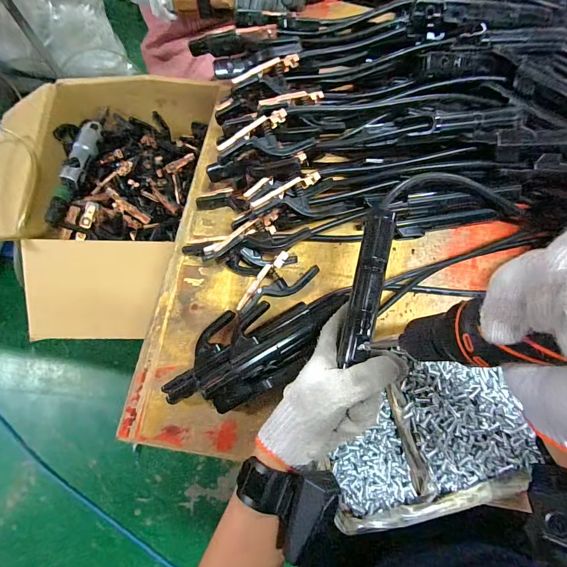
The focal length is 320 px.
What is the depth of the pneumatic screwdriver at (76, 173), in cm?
62.1
